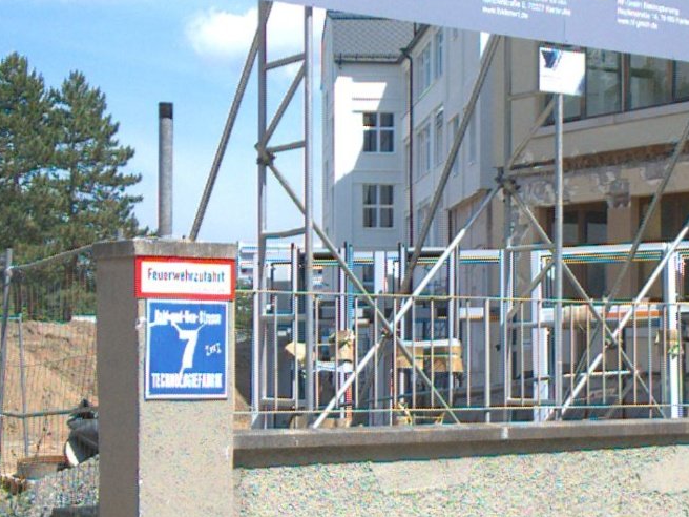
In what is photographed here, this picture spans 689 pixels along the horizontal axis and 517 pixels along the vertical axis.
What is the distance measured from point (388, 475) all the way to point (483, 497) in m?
0.73

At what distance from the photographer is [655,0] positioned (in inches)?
468

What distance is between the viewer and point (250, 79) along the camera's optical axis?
434 inches

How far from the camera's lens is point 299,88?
10.5 meters

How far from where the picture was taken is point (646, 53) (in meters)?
11.8

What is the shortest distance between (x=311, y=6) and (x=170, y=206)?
182 centimetres

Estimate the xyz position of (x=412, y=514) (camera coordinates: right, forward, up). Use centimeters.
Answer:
(40, 984, -142)

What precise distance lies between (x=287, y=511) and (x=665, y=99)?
2655 cm

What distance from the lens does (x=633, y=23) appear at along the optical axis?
11739mm

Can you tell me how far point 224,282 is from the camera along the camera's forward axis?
29.8ft

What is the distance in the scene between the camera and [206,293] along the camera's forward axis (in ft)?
29.7

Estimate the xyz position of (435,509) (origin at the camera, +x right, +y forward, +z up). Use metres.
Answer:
(0.54, 9.96, -1.41)

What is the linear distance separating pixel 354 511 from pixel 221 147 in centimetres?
271

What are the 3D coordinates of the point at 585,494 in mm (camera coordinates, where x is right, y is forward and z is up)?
(1528, 10638, -1421)

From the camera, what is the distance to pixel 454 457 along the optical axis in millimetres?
10048

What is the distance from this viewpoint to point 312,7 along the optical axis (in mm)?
10329
